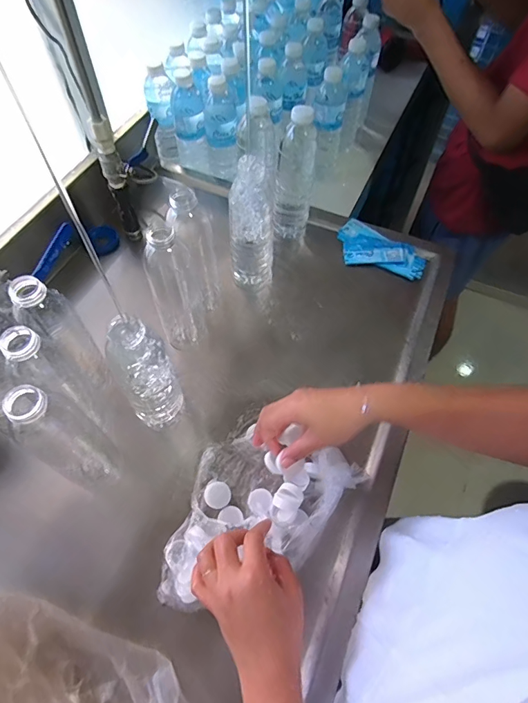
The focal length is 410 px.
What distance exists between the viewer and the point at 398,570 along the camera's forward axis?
37.4 centimetres

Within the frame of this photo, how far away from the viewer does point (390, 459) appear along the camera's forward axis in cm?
52.7

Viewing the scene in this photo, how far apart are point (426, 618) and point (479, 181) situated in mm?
809

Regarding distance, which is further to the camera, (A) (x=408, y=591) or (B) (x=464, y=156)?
(B) (x=464, y=156)

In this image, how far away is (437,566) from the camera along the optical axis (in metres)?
0.311

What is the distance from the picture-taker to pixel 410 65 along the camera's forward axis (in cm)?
103.4

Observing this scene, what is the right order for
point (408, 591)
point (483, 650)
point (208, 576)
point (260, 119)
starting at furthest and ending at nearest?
point (260, 119) → point (208, 576) → point (408, 591) → point (483, 650)

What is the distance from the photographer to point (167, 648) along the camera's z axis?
0.464 meters

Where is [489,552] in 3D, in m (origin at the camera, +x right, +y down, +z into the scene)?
(0.149, 0.133, 0.271)

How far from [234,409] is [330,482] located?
0.536 feet

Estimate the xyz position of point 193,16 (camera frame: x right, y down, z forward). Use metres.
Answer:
(-0.135, -0.646, 0.794)

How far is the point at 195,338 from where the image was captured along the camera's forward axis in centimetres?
63.0

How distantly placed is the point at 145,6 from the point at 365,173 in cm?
53.0

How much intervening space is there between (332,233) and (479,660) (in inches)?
25.25

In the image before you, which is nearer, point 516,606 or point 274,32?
point 516,606

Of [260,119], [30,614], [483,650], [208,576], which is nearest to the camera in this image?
[483,650]

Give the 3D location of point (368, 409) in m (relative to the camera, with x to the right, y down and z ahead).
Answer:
(0.103, 0.058, 0.408)

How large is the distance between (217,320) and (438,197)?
601mm

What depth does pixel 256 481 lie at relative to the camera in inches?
20.51

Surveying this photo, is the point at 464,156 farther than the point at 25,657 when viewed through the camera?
Yes

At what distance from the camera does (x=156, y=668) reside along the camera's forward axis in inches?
15.89

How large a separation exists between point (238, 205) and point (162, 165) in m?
0.397

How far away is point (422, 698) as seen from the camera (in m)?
0.233
